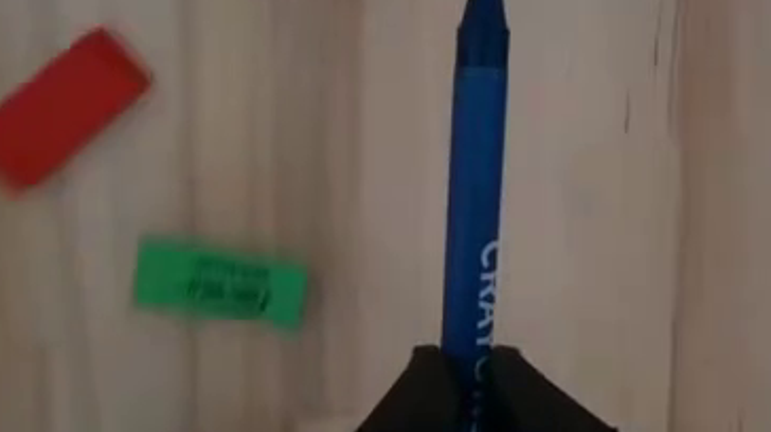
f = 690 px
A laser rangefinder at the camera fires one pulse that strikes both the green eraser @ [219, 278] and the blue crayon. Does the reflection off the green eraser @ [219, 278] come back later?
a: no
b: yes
b: yes
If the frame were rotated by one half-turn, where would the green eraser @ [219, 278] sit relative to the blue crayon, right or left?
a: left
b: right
b: right
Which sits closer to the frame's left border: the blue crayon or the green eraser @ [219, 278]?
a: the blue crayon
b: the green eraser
b: the green eraser
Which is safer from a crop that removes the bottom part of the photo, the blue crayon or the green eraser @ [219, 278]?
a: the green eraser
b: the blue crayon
b: the blue crayon
